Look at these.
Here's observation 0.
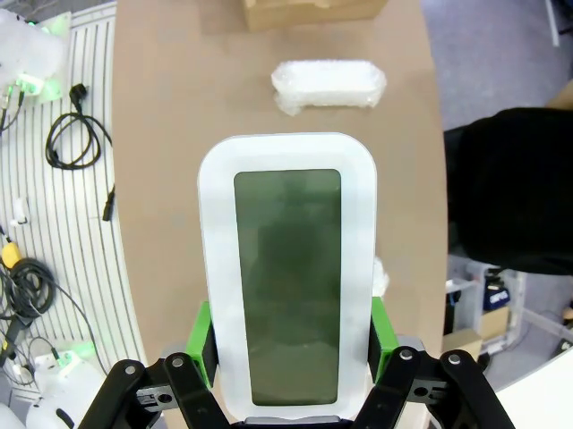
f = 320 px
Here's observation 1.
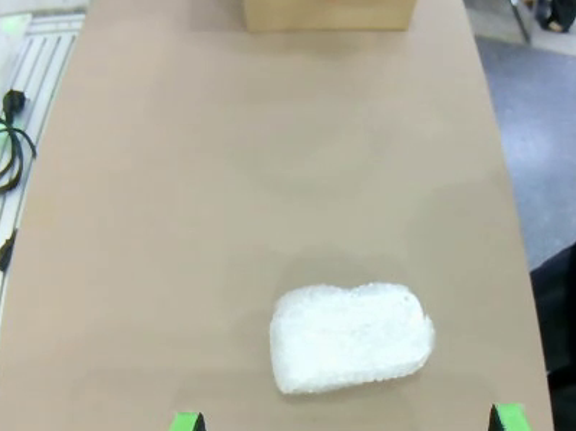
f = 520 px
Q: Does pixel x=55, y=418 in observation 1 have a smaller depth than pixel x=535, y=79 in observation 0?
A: Yes
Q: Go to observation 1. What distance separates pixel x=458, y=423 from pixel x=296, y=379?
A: 0.182m
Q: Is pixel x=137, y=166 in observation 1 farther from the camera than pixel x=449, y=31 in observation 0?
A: No
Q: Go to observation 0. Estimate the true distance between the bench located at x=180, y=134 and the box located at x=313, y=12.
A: 0.304m
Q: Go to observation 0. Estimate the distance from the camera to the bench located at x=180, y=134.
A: 0.511m
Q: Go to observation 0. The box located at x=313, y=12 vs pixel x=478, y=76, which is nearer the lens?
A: The box located at x=313, y=12
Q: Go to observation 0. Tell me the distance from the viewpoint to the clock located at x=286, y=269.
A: 0.114m
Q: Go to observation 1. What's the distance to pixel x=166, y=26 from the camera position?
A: 0.728m
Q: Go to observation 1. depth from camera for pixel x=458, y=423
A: 0.483m
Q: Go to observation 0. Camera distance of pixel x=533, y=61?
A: 1.531m
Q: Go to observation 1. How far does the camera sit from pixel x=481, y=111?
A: 0.689m
